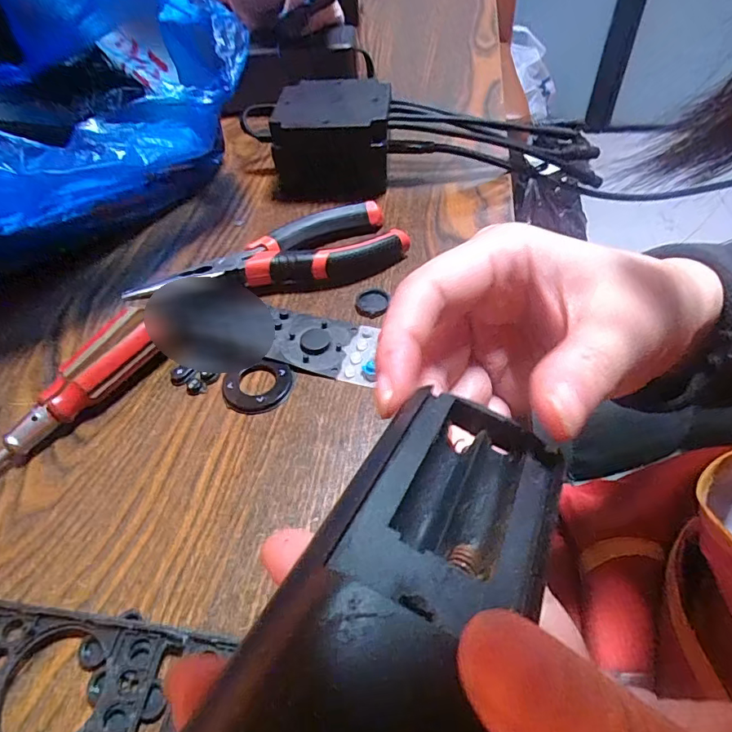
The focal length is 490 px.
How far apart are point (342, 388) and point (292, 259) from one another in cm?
8.4

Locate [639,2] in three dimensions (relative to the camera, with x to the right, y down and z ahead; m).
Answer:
(0.794, -1.055, 1.426)

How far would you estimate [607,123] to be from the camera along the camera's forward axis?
5.480 feet

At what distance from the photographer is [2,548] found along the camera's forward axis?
0.194 m

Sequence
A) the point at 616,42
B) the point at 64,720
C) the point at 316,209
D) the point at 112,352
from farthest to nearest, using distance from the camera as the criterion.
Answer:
1. the point at 616,42
2. the point at 316,209
3. the point at 112,352
4. the point at 64,720

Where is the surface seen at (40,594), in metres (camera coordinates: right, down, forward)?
(-0.121, 0.085, 0.181)

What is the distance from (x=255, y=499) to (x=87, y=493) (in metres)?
0.073

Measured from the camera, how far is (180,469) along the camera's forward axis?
213 mm

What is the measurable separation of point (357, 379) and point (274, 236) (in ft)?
0.357

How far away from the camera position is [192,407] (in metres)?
0.234

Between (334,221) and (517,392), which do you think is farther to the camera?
(334,221)

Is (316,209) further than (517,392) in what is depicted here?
Yes

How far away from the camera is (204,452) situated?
0.218m

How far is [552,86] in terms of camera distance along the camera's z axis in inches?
56.23

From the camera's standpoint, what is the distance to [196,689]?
75 millimetres

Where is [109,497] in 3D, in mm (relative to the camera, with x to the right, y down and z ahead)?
(-108, 56, 206)

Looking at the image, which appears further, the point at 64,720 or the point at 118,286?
the point at 118,286

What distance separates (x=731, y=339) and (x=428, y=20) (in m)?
0.533

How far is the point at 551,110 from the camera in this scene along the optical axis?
1.484m

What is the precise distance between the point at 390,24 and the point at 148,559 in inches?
22.09

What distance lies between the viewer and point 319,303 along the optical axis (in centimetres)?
27.4

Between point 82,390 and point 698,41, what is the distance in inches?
84.75

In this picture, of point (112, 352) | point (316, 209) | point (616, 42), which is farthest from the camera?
point (616, 42)
